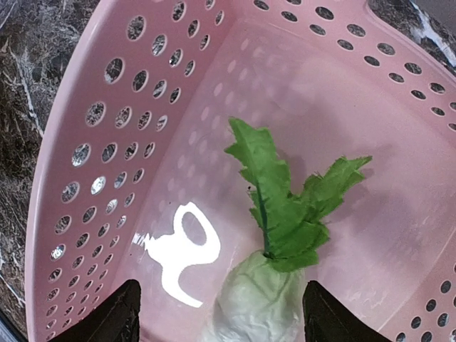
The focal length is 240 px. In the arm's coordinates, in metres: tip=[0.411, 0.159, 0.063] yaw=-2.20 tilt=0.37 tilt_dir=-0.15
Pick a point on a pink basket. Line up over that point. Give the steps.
Pink basket: at (151, 208)
Going straight down, the gripper lands at: (236, 251)
Gap right in the picture: about -0.051 m
Gap up in the picture: about 0.023 m
Picture right, in the arm's axes = (cos(yaw), sin(yaw)) = (cos(-2.20), sin(-2.20)) = (-0.589, -0.808)
Picture up, in the arm's axes = (-sin(yaw), cos(yaw)) = (0.808, -0.589)
Move = gap right * picture right + gap up * picture up = -0.051 * (-0.589, -0.808) + 0.023 * (0.808, -0.589) = (0.049, 0.028) m
Target = tip + move = (0.411, 0.159) + (0.049, 0.028) = (0.460, 0.187) m
Length of the move = sqrt(0.049^2 + 0.028^2) = 0.056 m
Lined up before the move (within 0.02 m)? 0.056 >= 0.02, so no
